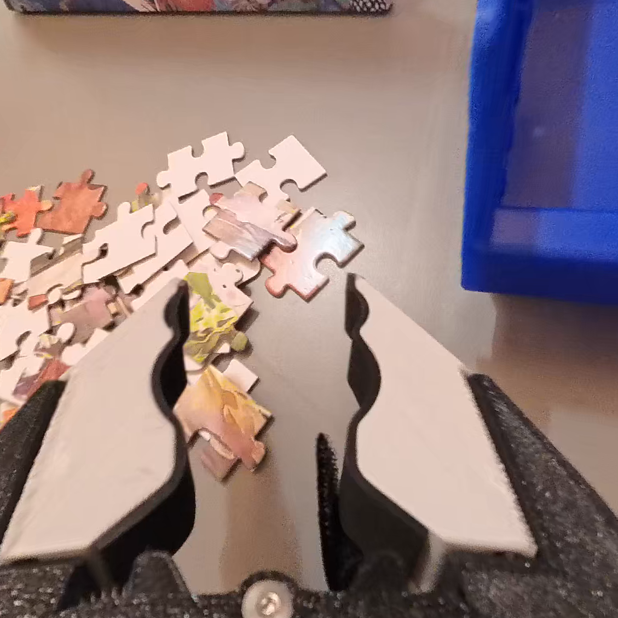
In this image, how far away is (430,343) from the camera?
104 mm

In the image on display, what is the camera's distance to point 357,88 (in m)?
0.225

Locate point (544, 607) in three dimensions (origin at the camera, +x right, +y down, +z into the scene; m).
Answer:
(0.029, 0.037, 0.056)

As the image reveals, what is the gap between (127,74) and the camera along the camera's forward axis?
0.896 ft

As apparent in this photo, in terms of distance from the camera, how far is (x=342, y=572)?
14.2 cm

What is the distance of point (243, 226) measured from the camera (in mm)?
204

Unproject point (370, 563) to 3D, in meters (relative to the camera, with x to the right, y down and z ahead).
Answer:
(0.008, 0.034, 0.058)

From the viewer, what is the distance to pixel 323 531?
147 millimetres

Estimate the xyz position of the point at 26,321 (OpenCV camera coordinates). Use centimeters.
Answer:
(-14.3, 0.6, 21.1)

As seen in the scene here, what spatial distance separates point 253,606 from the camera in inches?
2.02

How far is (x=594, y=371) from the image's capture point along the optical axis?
0.152 metres

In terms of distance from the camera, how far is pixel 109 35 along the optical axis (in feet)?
0.964
